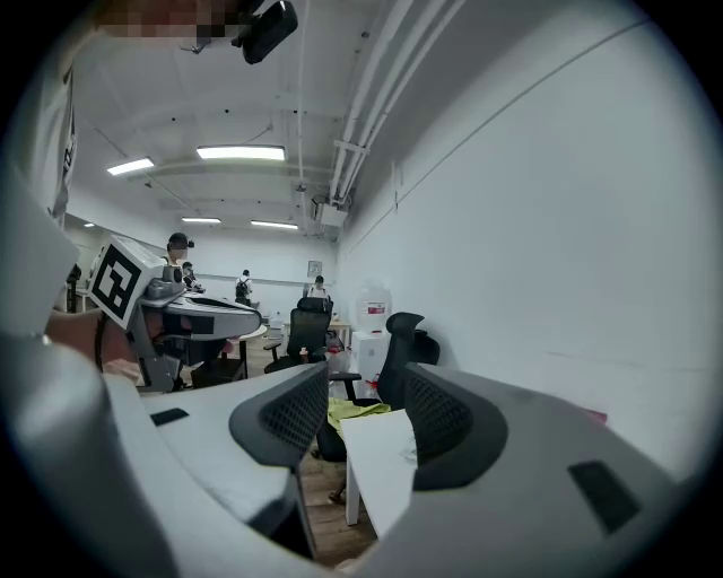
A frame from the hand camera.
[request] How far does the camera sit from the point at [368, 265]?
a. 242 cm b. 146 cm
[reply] a. 242 cm
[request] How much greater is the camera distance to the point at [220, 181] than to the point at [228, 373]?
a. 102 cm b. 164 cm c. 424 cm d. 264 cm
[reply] b. 164 cm
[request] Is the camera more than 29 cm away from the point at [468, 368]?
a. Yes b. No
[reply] a. Yes
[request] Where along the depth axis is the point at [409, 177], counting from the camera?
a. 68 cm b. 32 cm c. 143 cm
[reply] c. 143 cm
